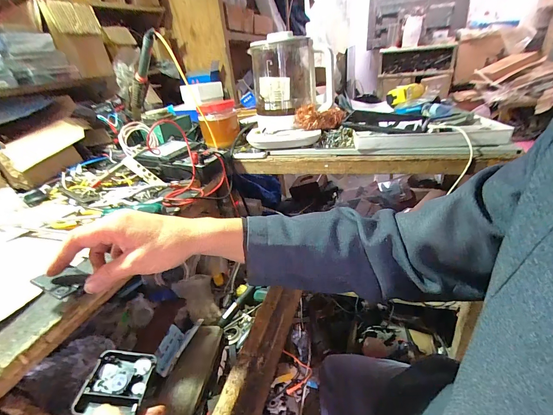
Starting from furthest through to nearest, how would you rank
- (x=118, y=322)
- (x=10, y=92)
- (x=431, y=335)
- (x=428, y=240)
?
(x=431, y=335) > (x=10, y=92) > (x=118, y=322) > (x=428, y=240)

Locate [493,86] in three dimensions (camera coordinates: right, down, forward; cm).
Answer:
(166.9, -93.3, 214.5)

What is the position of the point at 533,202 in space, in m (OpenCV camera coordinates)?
(0.185, -0.004, 0.201)

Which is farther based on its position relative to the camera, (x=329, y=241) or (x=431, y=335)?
(x=431, y=335)

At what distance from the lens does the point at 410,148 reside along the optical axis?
0.53 metres

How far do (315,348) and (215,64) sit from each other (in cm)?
108.2

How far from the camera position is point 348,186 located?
1.01 meters

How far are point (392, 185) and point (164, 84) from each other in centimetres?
88.8

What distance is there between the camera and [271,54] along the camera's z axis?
0.64m

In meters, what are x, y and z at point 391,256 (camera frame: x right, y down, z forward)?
(0.134, 0.057, 0.324)

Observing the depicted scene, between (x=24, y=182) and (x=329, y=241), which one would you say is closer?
(x=329, y=241)

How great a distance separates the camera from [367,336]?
819 mm

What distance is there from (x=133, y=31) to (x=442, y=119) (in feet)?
3.11

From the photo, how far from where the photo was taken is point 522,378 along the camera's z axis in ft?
0.57

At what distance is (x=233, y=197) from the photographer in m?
0.69

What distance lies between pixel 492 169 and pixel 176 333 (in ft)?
1.56

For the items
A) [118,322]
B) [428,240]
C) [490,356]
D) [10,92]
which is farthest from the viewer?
[10,92]

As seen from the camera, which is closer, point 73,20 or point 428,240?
point 428,240

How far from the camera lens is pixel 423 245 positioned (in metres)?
0.29

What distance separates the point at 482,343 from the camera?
0.21 m

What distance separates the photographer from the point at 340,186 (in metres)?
1.02

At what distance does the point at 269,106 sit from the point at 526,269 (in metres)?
0.56

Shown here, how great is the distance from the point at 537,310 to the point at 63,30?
0.90m
